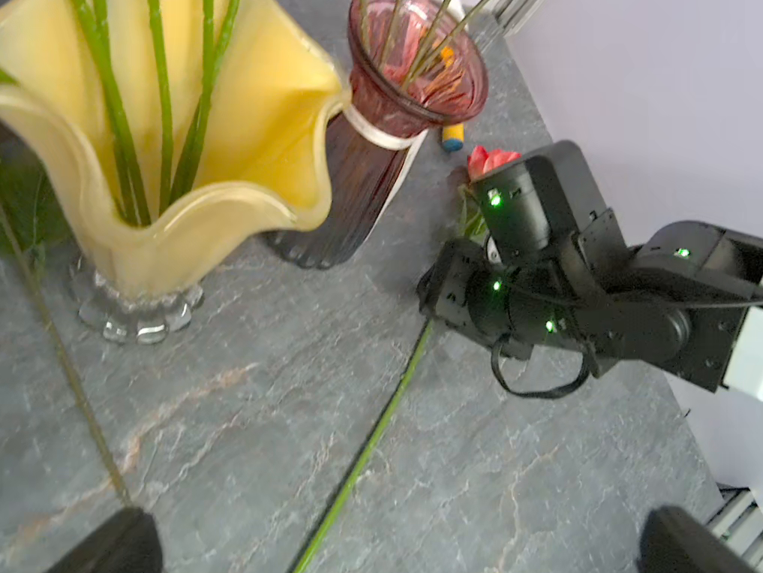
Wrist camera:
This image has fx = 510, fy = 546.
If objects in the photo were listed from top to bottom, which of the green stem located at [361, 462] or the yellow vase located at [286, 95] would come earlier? the yellow vase
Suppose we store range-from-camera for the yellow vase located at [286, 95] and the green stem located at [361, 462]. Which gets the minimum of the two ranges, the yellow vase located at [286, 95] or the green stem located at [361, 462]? the yellow vase
